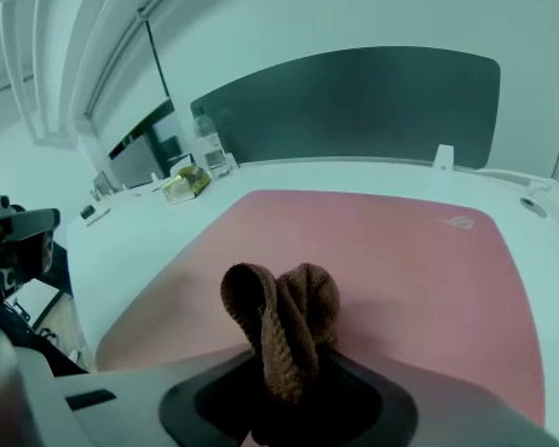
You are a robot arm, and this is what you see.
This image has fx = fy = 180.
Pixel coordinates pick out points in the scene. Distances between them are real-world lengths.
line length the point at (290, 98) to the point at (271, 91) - 5.4 cm
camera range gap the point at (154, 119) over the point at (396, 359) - 115.7 cm
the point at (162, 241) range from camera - 33.1 cm
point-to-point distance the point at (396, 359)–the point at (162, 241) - 39.9 cm
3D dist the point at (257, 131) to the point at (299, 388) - 56.0 cm
